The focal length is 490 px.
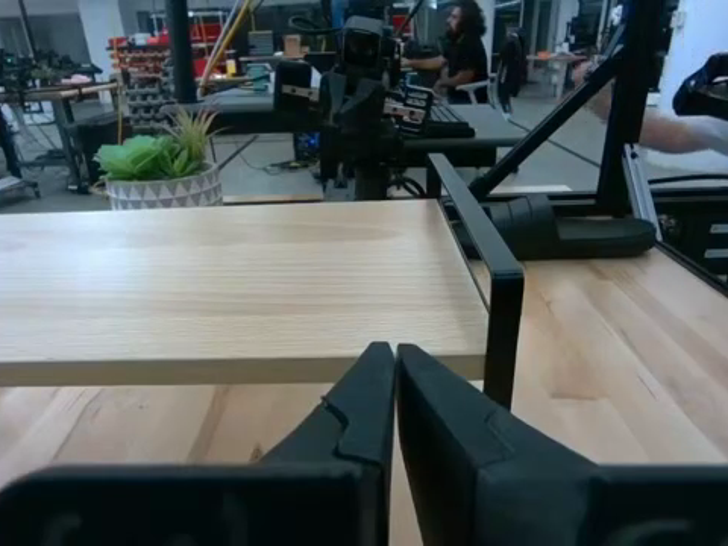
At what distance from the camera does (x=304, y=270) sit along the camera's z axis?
0.867 ft

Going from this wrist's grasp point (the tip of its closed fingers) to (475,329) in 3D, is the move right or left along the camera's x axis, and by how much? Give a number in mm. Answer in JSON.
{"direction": "right", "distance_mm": 39}

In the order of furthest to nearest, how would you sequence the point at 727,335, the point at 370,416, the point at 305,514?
the point at 727,335 > the point at 370,416 > the point at 305,514

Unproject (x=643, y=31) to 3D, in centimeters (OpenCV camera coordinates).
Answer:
(38.1, -33.0, 67.7)

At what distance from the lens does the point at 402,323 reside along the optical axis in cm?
21.2

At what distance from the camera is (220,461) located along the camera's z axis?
303mm

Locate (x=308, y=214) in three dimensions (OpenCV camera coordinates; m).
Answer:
(-0.039, -0.041, 0.347)

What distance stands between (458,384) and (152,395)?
33.4 cm

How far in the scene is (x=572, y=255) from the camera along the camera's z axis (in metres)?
0.633

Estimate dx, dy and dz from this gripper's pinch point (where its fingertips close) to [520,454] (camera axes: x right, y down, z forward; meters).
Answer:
(0.013, 0.002, -0.049)

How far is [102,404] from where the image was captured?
0.350 meters

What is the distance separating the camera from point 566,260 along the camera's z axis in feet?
2.009

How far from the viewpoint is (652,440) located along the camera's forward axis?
0.342 meters

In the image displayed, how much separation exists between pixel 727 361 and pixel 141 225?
0.484m

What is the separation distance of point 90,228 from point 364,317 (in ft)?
0.775

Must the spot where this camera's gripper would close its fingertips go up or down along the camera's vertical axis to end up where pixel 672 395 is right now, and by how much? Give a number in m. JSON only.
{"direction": "down", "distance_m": 0.075}

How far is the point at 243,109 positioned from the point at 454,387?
109.7 centimetres

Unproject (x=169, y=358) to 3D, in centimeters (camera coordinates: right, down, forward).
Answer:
(-8.0, 3.5, 19.7)

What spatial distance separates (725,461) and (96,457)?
0.410 metres

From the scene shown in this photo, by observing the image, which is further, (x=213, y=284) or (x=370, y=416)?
(x=213, y=284)

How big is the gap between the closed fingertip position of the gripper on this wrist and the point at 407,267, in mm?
156

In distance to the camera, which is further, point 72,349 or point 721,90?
point 721,90

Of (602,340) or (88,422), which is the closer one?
(88,422)

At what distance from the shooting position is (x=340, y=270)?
262 millimetres

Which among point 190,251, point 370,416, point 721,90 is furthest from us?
point 721,90

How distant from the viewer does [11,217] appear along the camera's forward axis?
37.2cm

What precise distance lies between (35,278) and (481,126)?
3.420 ft
